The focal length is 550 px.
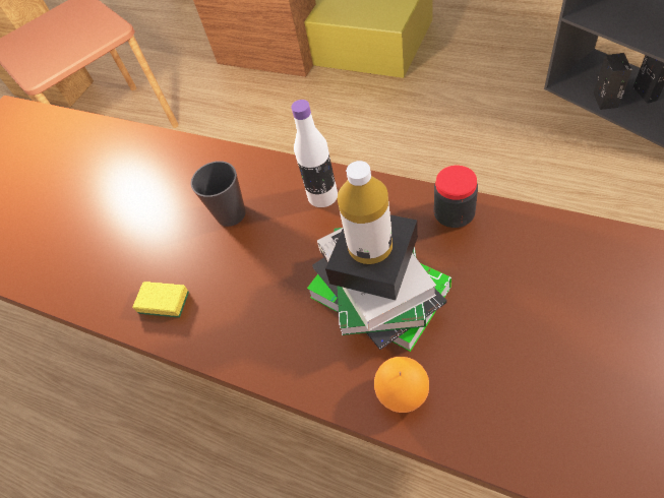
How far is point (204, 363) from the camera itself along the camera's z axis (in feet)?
3.01

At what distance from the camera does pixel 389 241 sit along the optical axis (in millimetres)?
791

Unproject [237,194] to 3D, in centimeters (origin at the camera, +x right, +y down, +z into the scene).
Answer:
(-17.8, -10.2, 102.7)

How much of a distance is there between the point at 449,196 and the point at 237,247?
409 millimetres

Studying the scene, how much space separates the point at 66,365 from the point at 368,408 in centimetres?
129.1

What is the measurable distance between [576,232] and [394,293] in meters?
0.38

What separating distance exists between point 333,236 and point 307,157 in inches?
6.19

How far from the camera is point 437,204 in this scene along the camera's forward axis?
3.177ft

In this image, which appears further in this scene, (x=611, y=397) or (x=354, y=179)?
(x=611, y=397)

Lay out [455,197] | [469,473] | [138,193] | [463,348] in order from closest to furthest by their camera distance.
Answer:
[469,473], [463,348], [455,197], [138,193]

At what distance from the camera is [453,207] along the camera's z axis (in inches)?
37.24

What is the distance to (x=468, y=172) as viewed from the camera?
94.5 centimetres

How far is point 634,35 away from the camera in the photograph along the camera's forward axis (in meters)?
1.76

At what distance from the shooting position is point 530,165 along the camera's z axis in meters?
1.92

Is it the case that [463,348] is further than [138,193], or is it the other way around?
[138,193]

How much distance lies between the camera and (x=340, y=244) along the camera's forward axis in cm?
83.4

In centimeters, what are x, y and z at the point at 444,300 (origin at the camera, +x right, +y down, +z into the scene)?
(18.0, 8.2, 87.1)

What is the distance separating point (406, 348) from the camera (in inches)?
34.60

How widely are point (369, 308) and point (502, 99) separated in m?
1.58

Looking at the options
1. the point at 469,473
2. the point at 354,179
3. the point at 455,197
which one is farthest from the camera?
the point at 455,197

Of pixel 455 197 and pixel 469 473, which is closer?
pixel 469 473

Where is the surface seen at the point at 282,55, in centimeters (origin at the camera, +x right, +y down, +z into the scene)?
(-21.1, -82.0, 232.1)

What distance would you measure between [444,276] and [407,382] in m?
0.21
